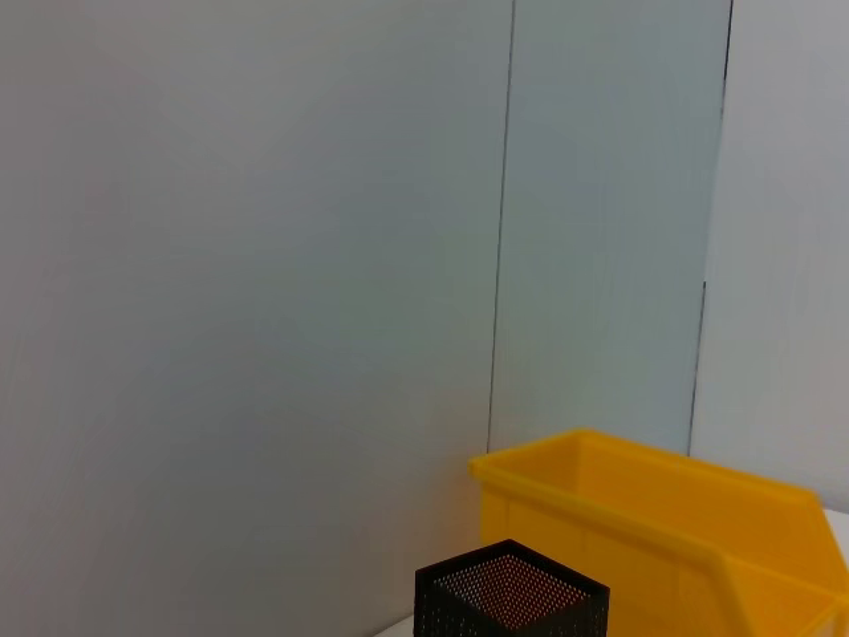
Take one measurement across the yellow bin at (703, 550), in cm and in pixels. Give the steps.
Physical span ≈ 22.7 cm
Edges: (483, 533), (832, 533)
Apparent span = 832 − 483 = 349 px
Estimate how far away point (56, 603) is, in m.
0.394
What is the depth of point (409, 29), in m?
0.519
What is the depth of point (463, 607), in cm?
39.2
